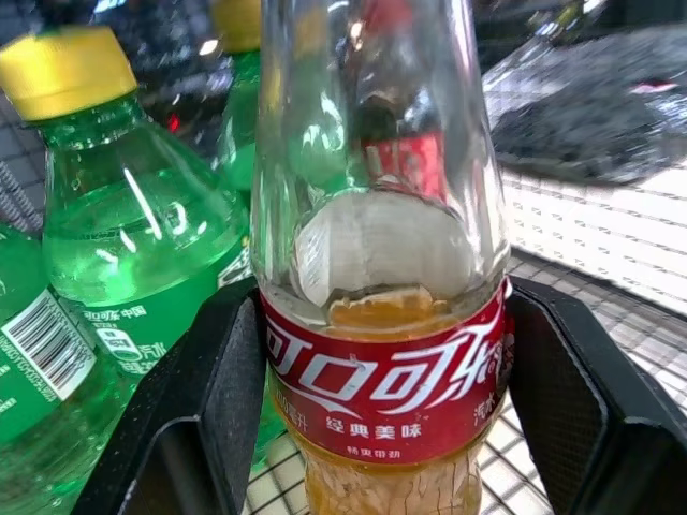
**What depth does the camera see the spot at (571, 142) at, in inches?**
14.9

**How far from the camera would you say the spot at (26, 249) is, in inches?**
5.1

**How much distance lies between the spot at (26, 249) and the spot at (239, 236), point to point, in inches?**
2.6

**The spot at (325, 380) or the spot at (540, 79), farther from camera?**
spot at (540, 79)

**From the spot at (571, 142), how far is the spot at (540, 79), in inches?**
4.8

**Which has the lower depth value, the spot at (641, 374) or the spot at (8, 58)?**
spot at (641, 374)

